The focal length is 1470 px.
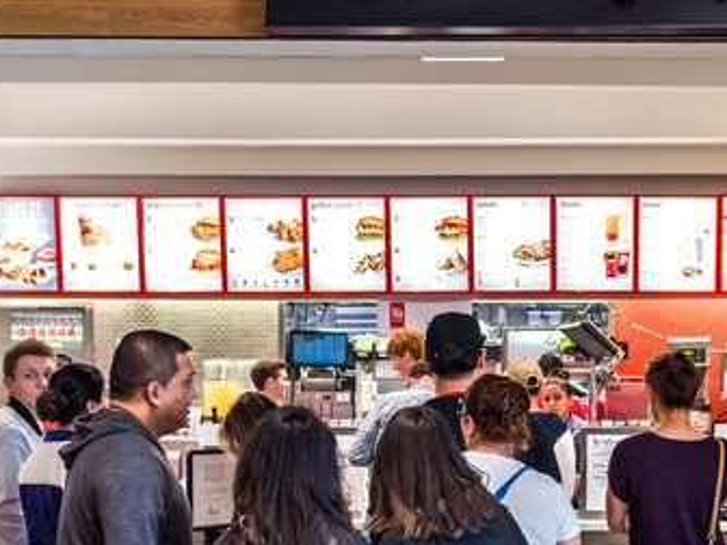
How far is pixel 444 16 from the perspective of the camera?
15.5 ft

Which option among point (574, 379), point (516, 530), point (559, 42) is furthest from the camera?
point (574, 379)

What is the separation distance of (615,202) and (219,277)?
8.75ft

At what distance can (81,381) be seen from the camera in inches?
197

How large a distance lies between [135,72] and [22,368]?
1407 millimetres

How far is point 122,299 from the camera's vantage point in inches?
404

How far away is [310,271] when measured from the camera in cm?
987

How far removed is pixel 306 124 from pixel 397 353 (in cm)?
251

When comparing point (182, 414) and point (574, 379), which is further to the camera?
point (574, 379)

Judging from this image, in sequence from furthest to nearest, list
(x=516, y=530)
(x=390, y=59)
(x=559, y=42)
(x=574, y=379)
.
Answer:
(x=574, y=379)
(x=390, y=59)
(x=559, y=42)
(x=516, y=530)

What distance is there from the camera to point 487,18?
4708 millimetres

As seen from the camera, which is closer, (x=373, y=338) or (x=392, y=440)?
(x=392, y=440)

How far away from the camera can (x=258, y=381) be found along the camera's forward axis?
7530 millimetres

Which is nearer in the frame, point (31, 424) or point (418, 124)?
point (31, 424)

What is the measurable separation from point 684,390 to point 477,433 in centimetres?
96

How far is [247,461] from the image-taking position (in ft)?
11.3

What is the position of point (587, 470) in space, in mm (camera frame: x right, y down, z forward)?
(1037, 919, 6799)

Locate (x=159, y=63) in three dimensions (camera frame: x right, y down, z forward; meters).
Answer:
(-0.82, -0.85, 6.08)

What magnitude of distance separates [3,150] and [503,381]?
6.57 metres

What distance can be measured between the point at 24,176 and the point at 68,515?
689 centimetres

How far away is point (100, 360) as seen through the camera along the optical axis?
1036 cm

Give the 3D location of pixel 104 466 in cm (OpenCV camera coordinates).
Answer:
(-57, 43, 342)

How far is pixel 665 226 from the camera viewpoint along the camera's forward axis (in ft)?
31.2
